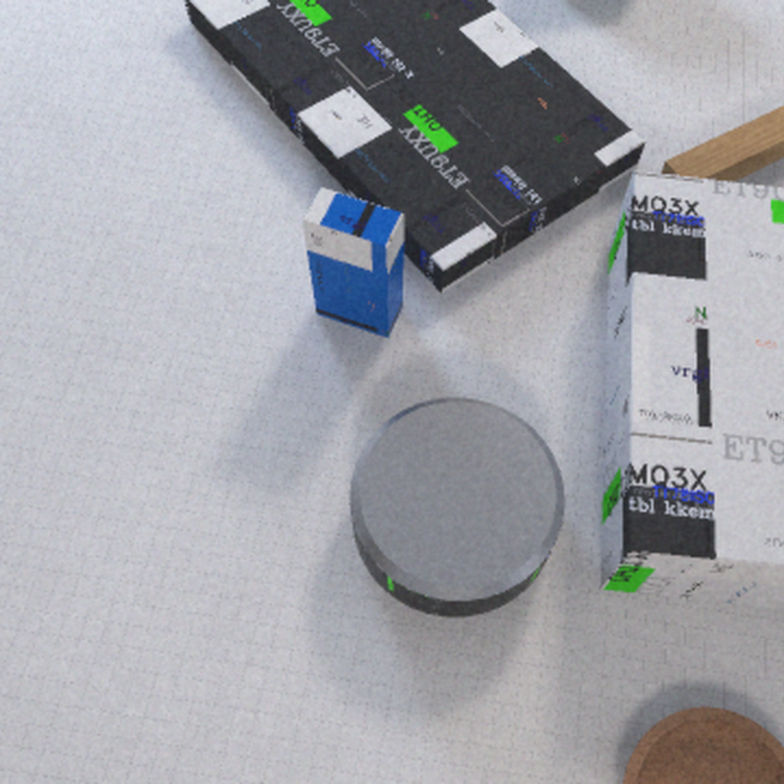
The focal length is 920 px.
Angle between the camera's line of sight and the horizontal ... 63 degrees
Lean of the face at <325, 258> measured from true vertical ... 0 degrees
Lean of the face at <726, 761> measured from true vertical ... 90 degrees
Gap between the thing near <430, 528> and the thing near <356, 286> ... 5 centimeters
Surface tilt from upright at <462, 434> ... 90 degrees
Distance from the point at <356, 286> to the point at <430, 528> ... 11 centimeters
